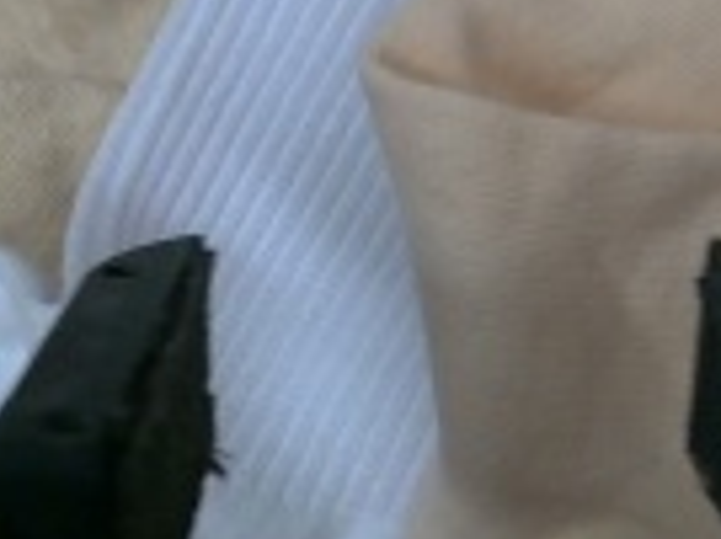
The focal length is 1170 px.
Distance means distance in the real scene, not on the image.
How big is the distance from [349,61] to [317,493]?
59mm

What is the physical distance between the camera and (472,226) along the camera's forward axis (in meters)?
0.118

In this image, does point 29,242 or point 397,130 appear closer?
point 397,130

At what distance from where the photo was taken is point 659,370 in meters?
0.131

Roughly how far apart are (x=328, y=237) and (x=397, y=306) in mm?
13

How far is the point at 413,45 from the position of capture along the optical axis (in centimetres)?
11.8

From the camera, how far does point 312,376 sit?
0.517 ft

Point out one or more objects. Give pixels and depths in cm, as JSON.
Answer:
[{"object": "beige sock", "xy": [664, 280], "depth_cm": 12.8}, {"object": "white socks", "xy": [296, 66], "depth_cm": 15.8}]

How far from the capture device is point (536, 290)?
12.2cm

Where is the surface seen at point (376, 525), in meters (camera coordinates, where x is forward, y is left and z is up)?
(0.157, -0.002, -0.034)

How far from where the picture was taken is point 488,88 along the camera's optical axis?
0.391 ft

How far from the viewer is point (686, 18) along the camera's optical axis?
0.417 feet

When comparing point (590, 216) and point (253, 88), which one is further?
point (253, 88)

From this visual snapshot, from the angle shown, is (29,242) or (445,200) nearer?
(445,200)

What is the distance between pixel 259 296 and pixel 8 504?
0.088 m

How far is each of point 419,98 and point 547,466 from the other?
4.4 cm

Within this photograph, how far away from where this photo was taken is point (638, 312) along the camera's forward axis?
128 millimetres

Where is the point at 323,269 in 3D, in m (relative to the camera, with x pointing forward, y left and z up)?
(0.159, 0.005, 0.000)
